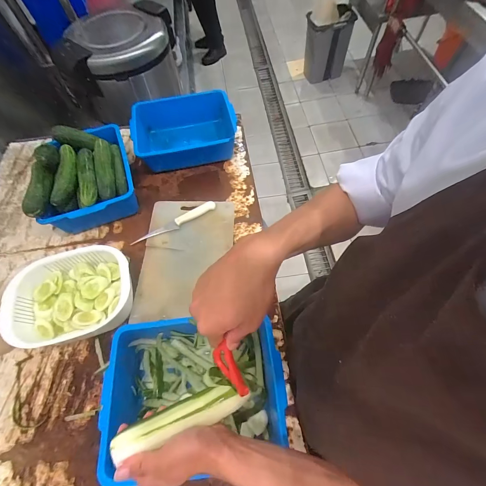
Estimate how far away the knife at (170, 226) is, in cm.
69.8
